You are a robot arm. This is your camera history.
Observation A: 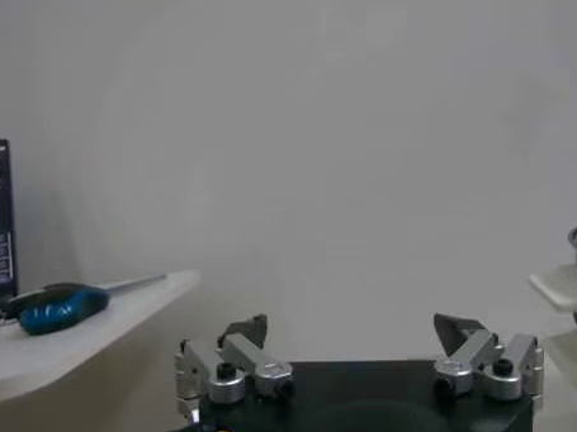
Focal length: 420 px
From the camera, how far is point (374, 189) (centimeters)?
63.4
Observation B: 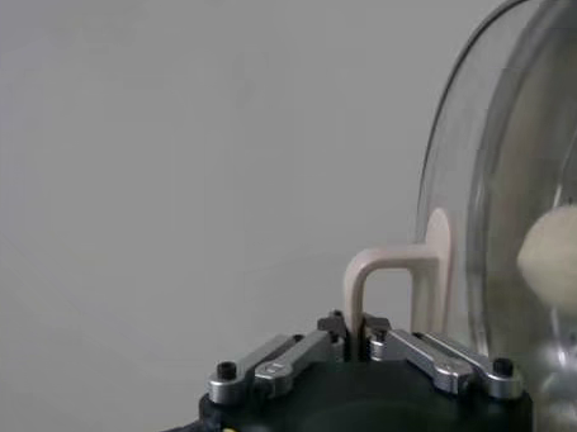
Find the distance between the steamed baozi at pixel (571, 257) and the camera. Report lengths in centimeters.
25.7
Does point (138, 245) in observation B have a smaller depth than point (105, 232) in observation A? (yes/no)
yes
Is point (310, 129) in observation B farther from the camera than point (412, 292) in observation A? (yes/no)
no
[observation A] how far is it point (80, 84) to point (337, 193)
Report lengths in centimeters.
46.4
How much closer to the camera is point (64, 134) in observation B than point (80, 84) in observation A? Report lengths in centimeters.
15.0
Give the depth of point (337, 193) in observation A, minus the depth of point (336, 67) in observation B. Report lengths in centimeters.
13.3
